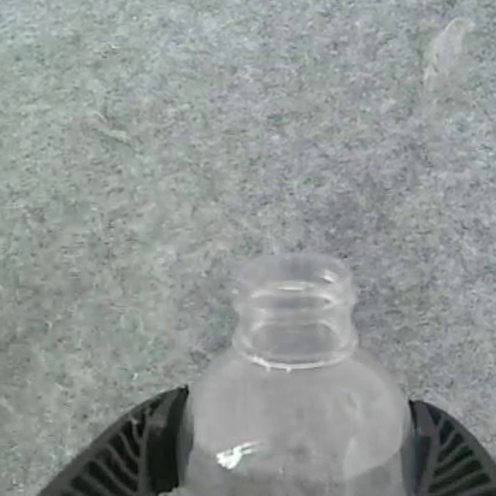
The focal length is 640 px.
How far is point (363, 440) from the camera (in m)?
0.120
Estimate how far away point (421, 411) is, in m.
0.126
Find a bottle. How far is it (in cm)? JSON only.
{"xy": [296, 464], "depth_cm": 11.8}
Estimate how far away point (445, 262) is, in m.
0.284
